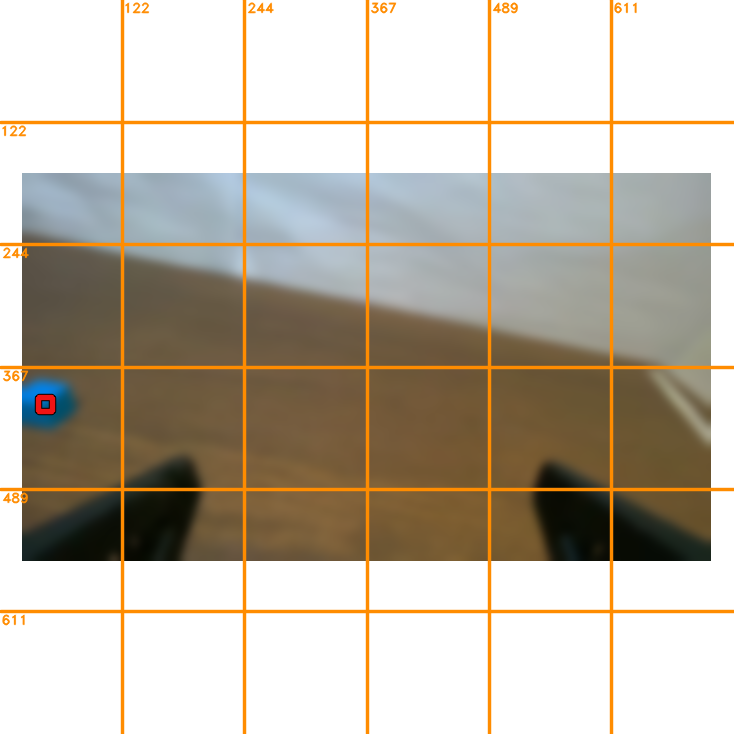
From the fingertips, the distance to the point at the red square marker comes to 309mm.
